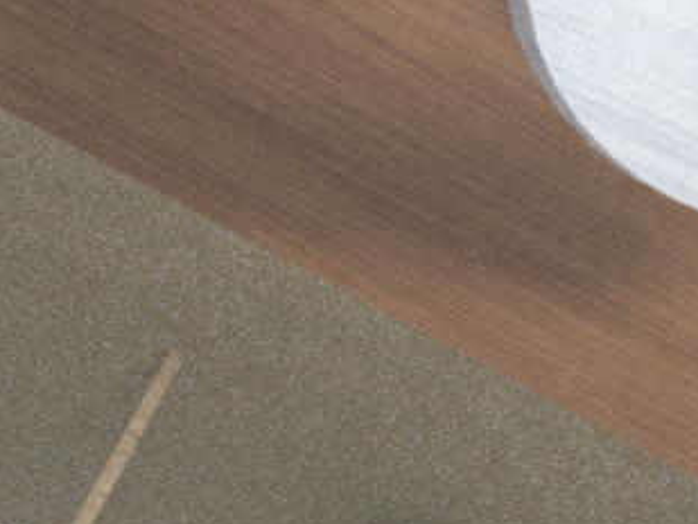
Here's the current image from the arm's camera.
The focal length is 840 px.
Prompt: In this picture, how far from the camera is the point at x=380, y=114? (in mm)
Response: About 173 millimetres.

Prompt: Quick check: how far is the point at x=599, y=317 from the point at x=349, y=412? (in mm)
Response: About 1642 millimetres.

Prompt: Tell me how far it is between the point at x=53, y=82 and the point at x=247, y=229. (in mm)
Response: About 59 millimetres.

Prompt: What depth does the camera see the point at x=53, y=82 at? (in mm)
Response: About 203 millimetres.

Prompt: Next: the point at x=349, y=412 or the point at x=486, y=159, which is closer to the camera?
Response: The point at x=486, y=159.

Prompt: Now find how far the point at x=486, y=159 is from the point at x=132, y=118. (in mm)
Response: About 87 millimetres.

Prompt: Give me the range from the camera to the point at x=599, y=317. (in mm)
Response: About 200 millimetres.

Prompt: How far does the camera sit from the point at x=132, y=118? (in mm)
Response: About 203 millimetres.

